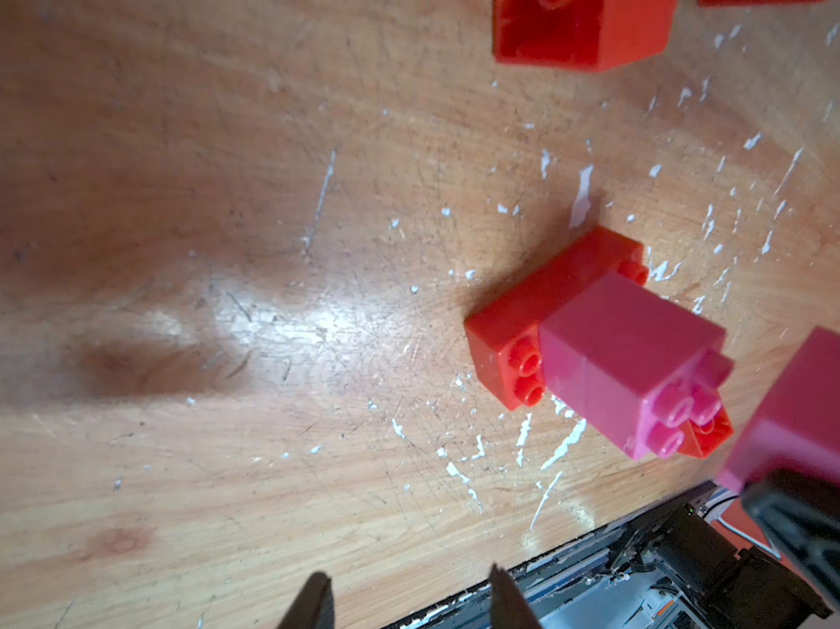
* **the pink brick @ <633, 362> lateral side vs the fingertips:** right
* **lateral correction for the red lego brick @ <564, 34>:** right
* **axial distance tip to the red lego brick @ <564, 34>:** 3.9 cm
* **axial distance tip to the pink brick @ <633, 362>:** 3.9 cm
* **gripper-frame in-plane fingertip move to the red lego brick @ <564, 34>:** 3.2 cm to the right; 10.5 cm up
